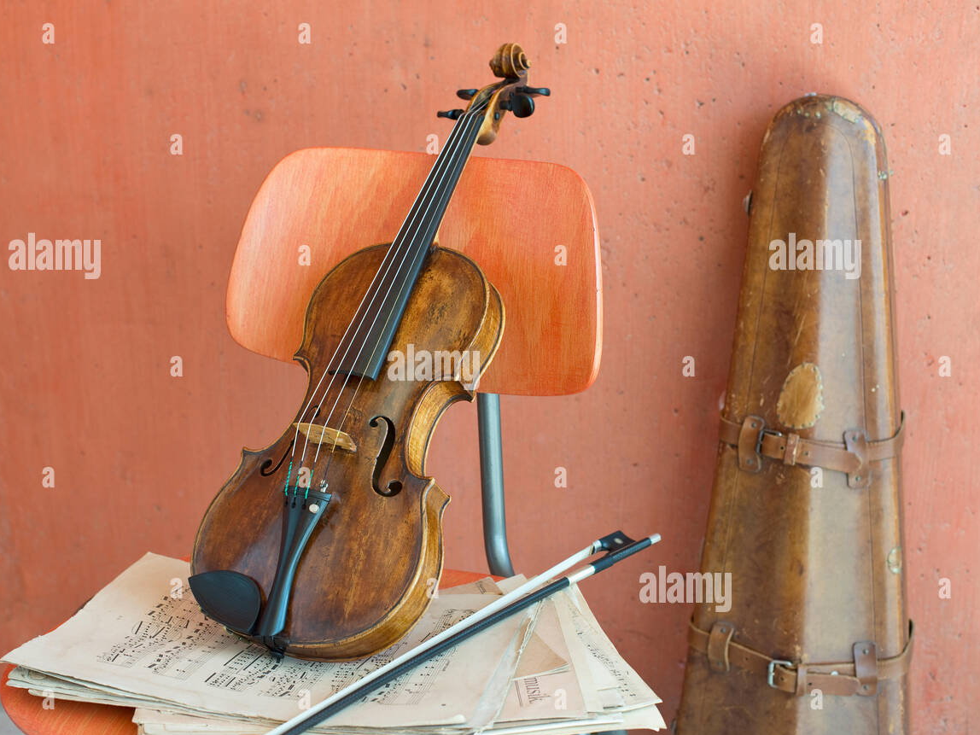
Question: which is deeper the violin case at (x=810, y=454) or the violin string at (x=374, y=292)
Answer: violin case

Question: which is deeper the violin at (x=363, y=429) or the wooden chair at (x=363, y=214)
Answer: wooden chair

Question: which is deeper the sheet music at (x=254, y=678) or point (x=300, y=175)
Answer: point (x=300, y=175)

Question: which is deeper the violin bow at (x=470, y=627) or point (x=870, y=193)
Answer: point (x=870, y=193)

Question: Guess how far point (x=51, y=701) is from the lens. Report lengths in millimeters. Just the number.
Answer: 986

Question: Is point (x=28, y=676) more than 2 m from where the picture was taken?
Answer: No

